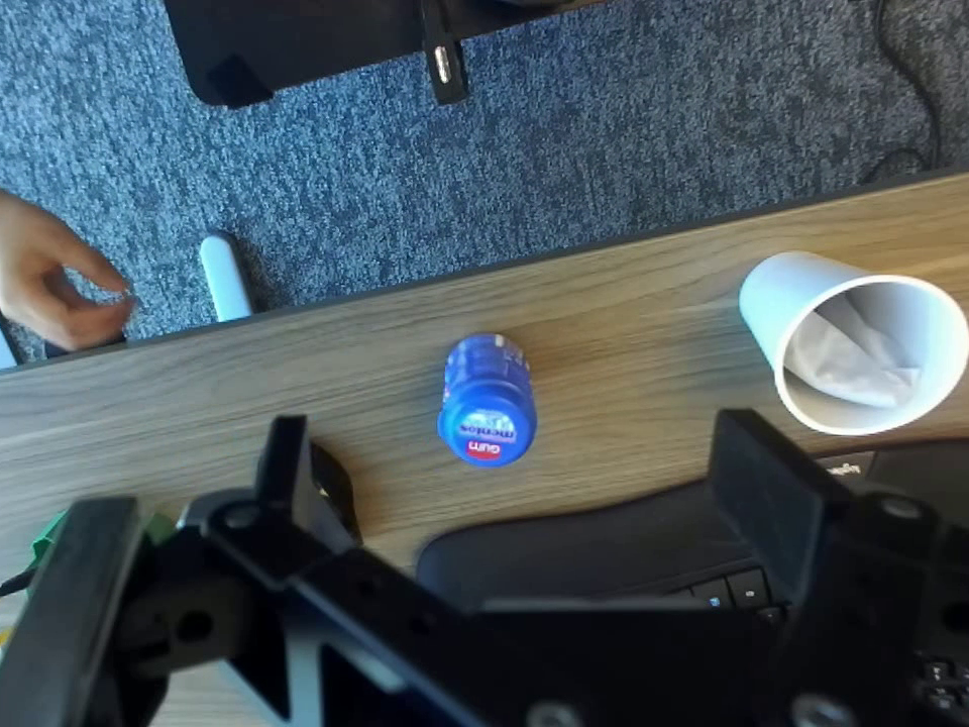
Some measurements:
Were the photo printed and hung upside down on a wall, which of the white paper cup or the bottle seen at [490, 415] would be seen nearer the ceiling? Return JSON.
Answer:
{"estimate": "the bottle"}
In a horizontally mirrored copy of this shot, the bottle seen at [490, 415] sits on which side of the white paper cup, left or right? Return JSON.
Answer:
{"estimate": "right"}
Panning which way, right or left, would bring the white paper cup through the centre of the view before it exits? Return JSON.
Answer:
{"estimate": "right"}
